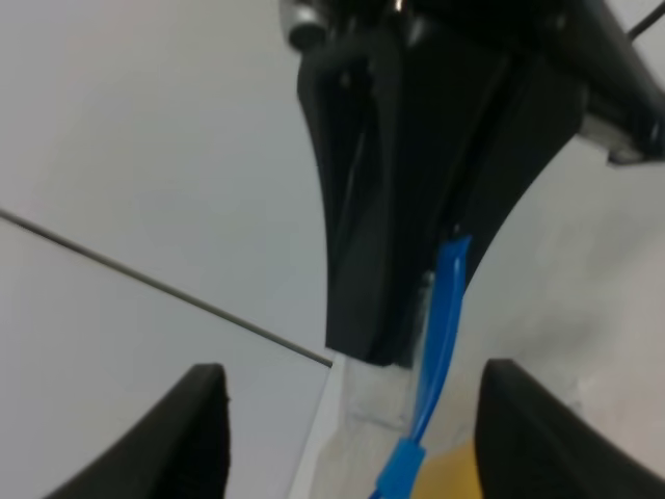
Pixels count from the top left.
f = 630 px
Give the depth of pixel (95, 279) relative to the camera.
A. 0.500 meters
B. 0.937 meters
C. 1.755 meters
A.
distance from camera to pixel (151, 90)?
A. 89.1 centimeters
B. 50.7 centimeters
B.
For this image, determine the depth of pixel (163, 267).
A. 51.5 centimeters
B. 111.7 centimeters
A.
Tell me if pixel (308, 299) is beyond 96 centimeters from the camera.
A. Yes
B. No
B.
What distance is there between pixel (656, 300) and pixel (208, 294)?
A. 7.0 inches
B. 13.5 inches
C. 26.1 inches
B.
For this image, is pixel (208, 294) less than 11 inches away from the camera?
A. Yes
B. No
B.
